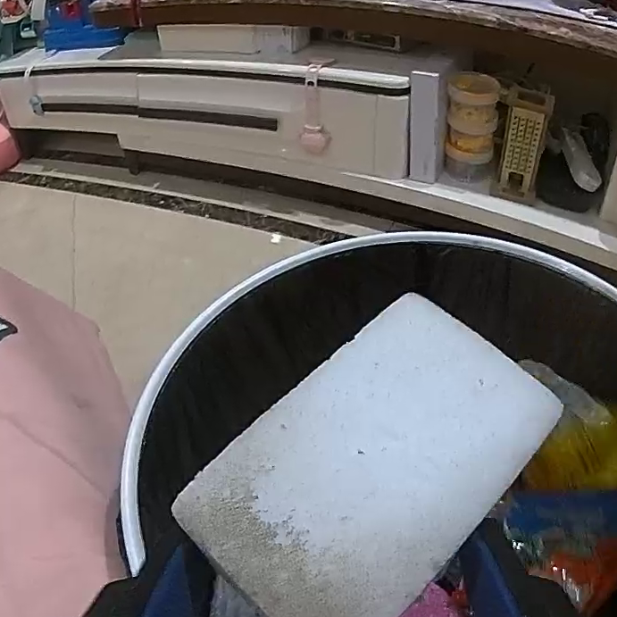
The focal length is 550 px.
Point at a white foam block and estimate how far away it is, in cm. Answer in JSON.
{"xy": [341, 503], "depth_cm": 10.4}
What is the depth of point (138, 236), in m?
1.079
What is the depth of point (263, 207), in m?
1.105
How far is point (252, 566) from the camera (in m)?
0.098
